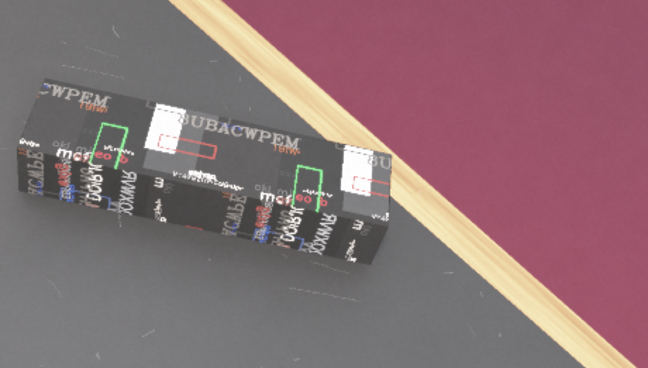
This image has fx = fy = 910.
Is the separation between the box at x=204, y=172 and the camera under 0.9 metres?
Yes.

What depth does the camera see the surface at x=331, y=216 at?
~0.464 metres.

Is the surface at x=75, y=59 or is the surface at x=117, y=350 the farther one from the camera?
The surface at x=75, y=59.

camera to the surface at x=203, y=54 distance pls
~0.568 metres.

Estimate the true distance between the box at x=204, y=172 and the surface at x=117, y=350.
~0.099 metres.

